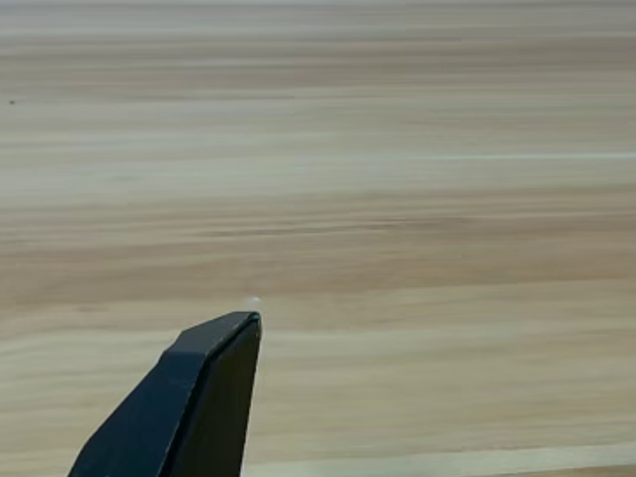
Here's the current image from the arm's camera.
Tell me how far into the scene point (525, 373) sits, measured from the camera.
[A] 13.8 centimeters
[B] 22.1 centimeters
B
What is the depth value of point (624, 122)?
[A] 35.3 centimeters
[B] 67.8 centimeters
A
What's the z-distance of point (103, 322) from the camera?
[A] 58.8 centimeters
[B] 24.0 centimeters
[C] 37.5 centimeters
B
I need to know if point (349, 40) is closer than 20 centimeters to the camera.
[A] No
[B] Yes
A
Where along the depth axis is point (201, 208), counting from the camera?
[A] 65.4 centimeters
[B] 313.0 centimeters
[C] 143.1 centimeters
[D] 29.9 centimeters
D
Distance of point (628, 42) from the lens?
[A] 9.1 centimeters
[B] 43.1 centimeters
[C] 19.8 centimeters
B
Give me the depth of point (621, 162).
[A] 16.5 centimeters
[B] 32.3 centimeters
B
How far does point (349, 40) sit from point (103, 322)?
[A] 4.2 centimeters
[B] 7.7 centimeters
[C] 14.2 centimeters
[D] 26.2 centimeters
D
